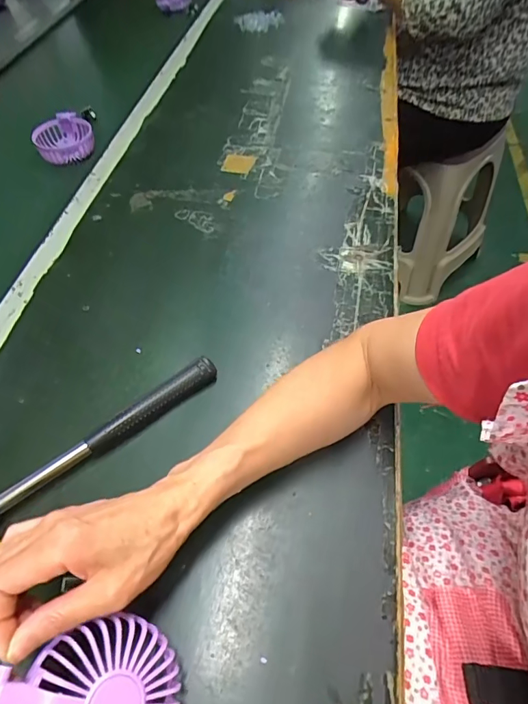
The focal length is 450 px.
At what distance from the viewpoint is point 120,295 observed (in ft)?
1.659

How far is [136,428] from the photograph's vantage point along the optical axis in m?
0.404

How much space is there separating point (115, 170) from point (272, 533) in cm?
53.6

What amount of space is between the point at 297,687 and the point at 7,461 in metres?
0.287

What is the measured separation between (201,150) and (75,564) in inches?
24.77

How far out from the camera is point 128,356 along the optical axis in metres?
0.456

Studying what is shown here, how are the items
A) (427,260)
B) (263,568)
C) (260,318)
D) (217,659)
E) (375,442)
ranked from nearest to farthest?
(217,659)
(263,568)
(375,442)
(260,318)
(427,260)

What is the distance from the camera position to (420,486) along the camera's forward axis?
1.089 meters

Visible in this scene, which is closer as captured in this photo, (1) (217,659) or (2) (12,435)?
(1) (217,659)

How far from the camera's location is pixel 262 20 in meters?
1.012

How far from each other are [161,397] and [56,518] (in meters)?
0.153

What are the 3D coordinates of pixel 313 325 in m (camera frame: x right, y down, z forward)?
(0.053, -0.028, 0.487)

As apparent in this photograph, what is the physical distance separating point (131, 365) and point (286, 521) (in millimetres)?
212

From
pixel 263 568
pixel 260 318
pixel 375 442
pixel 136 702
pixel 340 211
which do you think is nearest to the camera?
pixel 136 702

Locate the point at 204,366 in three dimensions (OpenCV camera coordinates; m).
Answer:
(-0.056, 0.013, 0.428)

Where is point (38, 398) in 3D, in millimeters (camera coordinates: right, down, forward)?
(-213, 44, 429)

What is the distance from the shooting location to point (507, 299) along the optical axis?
0.778 feet

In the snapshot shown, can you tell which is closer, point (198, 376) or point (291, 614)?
point (291, 614)

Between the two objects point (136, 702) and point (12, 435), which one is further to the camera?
point (12, 435)

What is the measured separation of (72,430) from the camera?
0.408 meters

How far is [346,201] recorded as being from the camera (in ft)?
2.031

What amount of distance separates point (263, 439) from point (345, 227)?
34.3 centimetres

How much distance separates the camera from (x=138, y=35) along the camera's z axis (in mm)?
1179
